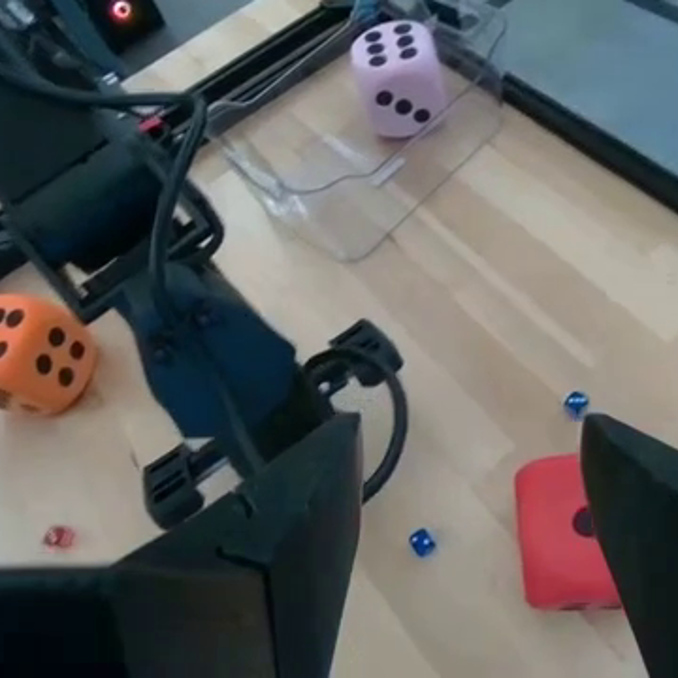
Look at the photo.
offset from gripper axis to the red die at (565, 573)	right 6.7 cm, then down 18.1 cm
forward distance from fingertips along the approach axis to the red die at (565, 573)	16.8 cm
